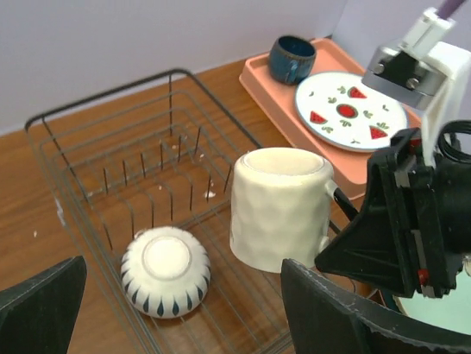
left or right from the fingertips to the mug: Right.
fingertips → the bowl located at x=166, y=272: 9.1 in.
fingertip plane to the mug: 3.7 in.
